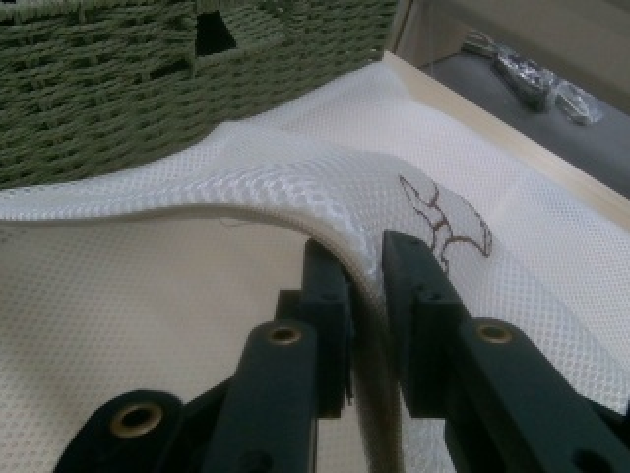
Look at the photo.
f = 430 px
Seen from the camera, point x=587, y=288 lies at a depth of 305 mm.
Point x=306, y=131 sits 355 mm from the camera.
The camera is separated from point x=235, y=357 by 224 mm.
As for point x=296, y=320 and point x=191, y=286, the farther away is point x=191, y=286.
